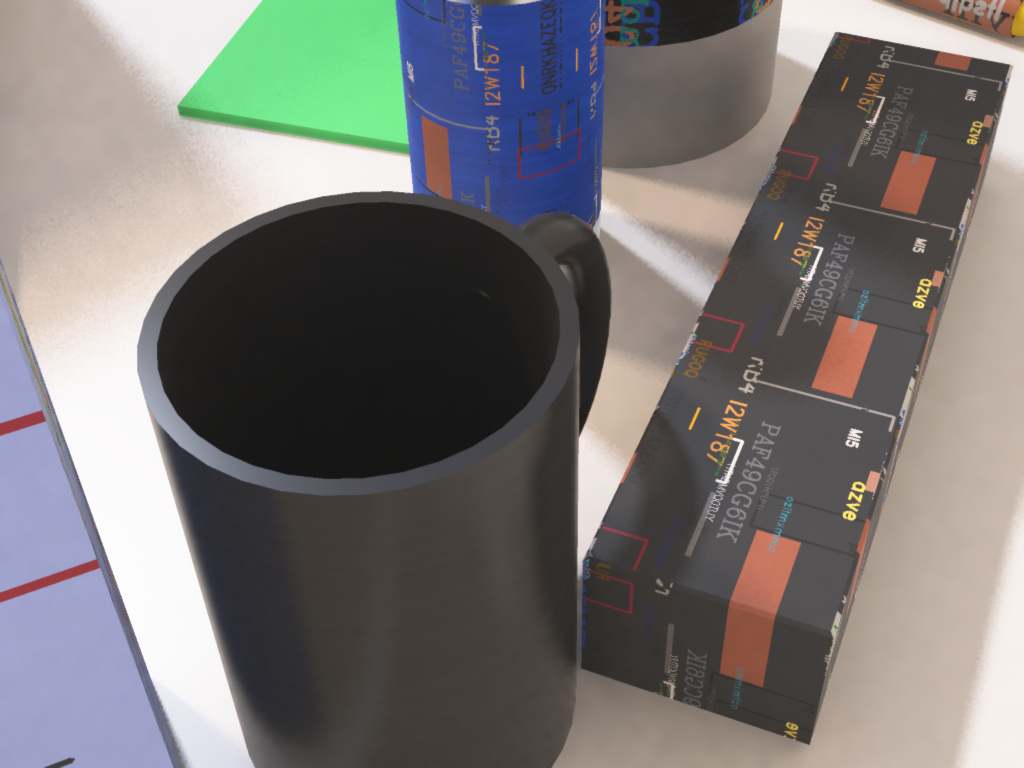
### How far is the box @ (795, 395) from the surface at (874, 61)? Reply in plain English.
Best guess: 13 cm.

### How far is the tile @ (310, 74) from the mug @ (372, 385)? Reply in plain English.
Best guess: 20 cm.

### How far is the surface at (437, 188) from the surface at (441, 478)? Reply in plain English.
Best guess: 17 cm.

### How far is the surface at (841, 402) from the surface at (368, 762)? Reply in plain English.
Best guess: 12 cm.

